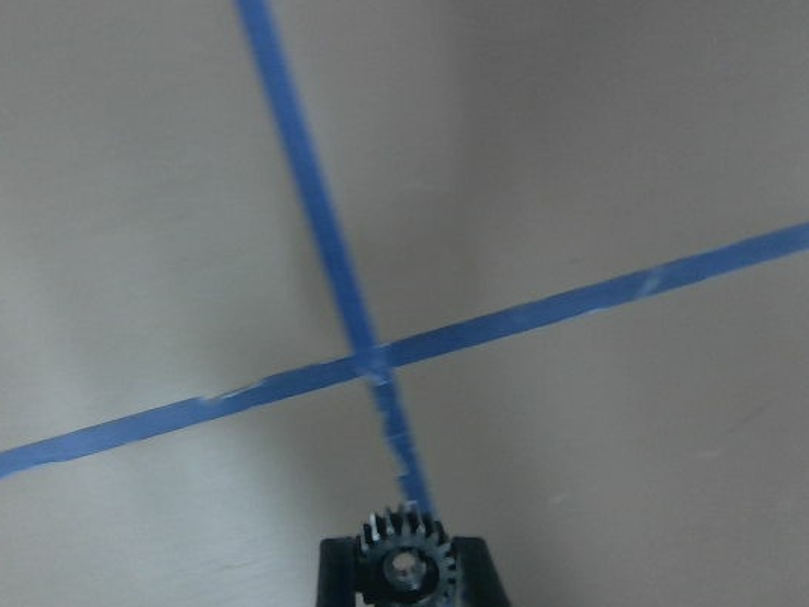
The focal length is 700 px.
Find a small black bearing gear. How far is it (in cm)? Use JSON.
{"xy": [406, 560], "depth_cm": 14.9}
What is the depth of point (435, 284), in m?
0.248
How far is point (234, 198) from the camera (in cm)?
23.8
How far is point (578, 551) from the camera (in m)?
0.277
